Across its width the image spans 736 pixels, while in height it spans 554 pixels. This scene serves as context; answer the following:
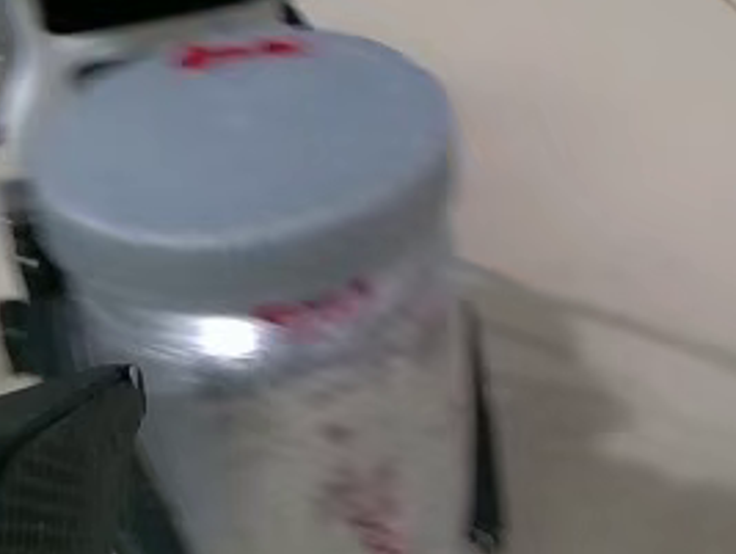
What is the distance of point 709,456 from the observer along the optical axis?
30.8 centimetres

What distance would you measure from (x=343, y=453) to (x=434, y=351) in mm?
17

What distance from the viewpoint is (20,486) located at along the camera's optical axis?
0.076 meters

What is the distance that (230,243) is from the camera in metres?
0.118

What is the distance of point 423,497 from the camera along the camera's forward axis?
0.150 metres

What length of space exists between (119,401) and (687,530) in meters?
0.229

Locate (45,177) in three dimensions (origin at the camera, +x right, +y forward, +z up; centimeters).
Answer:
(-3.8, 13.2, 1.2)

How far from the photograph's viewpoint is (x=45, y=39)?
0.627 feet

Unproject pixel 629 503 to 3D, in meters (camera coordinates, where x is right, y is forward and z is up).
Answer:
(0.073, 0.299, -0.063)

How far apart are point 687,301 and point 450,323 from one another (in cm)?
23.2

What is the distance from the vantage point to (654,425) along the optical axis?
1.044 ft

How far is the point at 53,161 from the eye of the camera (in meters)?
0.134

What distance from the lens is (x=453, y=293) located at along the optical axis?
0.144m

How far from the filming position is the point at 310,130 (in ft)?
0.435

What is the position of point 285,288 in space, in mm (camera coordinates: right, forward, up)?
(-9, 122, -1)
